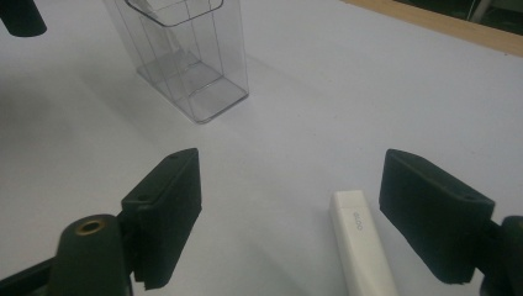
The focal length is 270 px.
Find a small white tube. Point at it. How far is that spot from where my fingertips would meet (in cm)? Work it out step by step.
Where the fingertips would meet: pixel (282, 163), depth ≈ 11.2 cm
Small white tube: pixel (369, 280), depth ≈ 12.7 cm
Forward = object depth − fingertip depth = 12.7 − 11.2 = 1.5 cm
Right of the fingertips ≈ 4.3 cm
Down from the fingertips ≈ 5.7 cm
Straight-line distance = √(forward² + right² + down²) = √(1.5² + 4.3² + 5.7²) = 7.3 cm
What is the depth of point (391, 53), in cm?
29.2
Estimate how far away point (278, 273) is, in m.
0.151
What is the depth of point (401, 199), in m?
0.087
